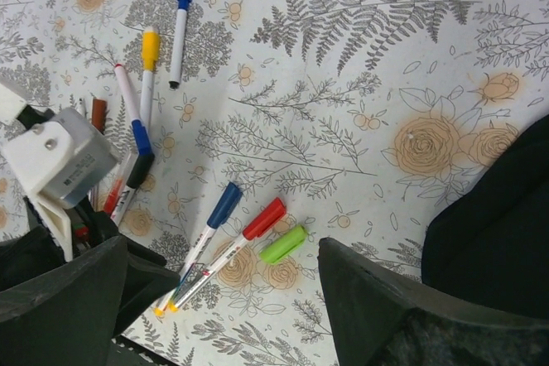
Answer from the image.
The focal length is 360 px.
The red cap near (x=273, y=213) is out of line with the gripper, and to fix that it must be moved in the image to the left.
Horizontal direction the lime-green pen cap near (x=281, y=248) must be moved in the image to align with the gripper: left.
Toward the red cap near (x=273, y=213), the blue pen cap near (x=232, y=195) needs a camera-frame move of 1.3 inches to the right, 0.6 inches down and 0.7 inches back.
